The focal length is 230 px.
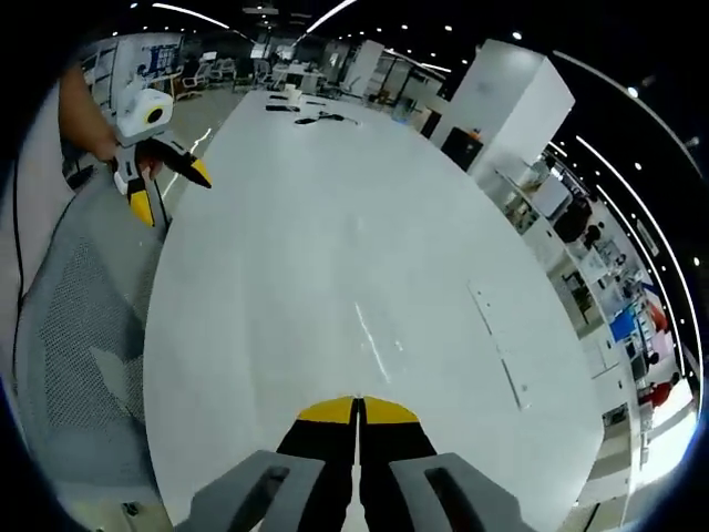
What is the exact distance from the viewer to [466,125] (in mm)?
2120

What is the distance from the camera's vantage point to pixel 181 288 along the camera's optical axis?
0.253 m

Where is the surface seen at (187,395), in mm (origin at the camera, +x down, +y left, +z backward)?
(122, 186, -188)

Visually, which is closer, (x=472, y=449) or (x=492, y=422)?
(x=472, y=449)

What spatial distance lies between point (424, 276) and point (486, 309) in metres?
0.167

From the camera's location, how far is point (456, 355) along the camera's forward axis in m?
0.349

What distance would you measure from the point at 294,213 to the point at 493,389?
0.485 m

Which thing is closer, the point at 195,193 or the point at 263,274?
the point at 263,274

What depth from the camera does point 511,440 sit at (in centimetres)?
27.7

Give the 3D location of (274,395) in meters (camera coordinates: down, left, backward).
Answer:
(0.124, 0.091, -0.229)

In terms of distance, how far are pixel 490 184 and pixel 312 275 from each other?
2907mm

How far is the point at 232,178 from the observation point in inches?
16.37

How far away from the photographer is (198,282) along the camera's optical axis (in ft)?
0.882

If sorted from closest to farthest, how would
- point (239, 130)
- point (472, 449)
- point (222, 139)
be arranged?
point (472, 449), point (222, 139), point (239, 130)

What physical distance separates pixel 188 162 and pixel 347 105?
145.8 centimetres

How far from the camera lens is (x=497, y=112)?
170.8 centimetres

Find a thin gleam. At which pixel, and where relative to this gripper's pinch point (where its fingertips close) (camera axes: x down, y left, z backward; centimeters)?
(372, 339), offset (2.1, -1.2, -18.8)

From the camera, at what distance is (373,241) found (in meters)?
0.441
